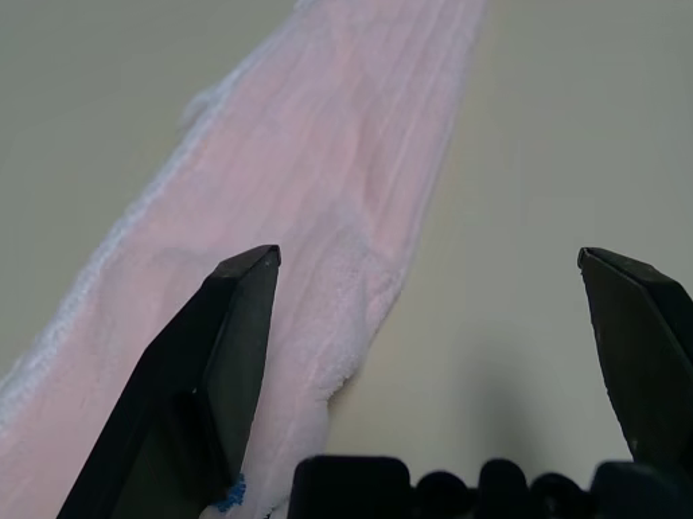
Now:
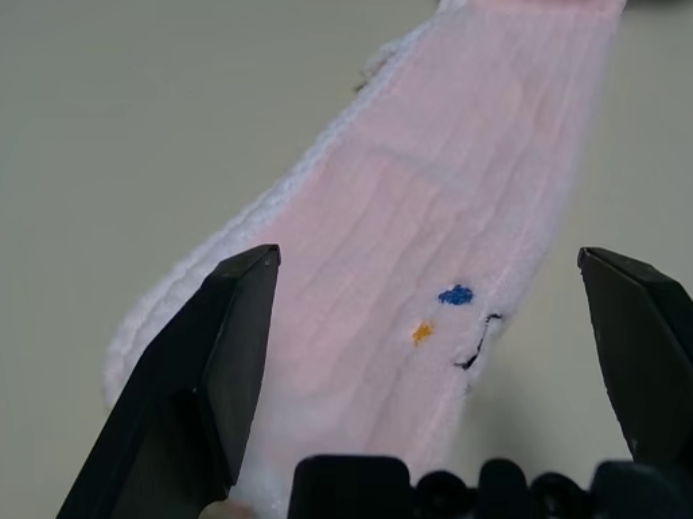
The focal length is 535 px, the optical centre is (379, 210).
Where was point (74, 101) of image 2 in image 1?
out of view
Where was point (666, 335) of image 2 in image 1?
on the gripper
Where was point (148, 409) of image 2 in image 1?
on the gripper
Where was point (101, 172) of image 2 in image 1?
out of view
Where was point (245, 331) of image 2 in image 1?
on the gripper
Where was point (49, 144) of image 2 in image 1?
out of view
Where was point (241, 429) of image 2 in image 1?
on the gripper
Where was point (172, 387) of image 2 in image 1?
on the gripper
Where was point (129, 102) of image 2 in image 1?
out of view
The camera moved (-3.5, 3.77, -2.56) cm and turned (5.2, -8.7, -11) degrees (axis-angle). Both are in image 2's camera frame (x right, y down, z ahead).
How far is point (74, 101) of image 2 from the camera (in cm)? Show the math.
In image 1: out of view, so can't triangulate
Depth: about 31.5 cm
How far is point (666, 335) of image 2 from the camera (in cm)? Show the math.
In image 1: it moves with the camera, so can't triangulate
Depth: about 8.6 cm
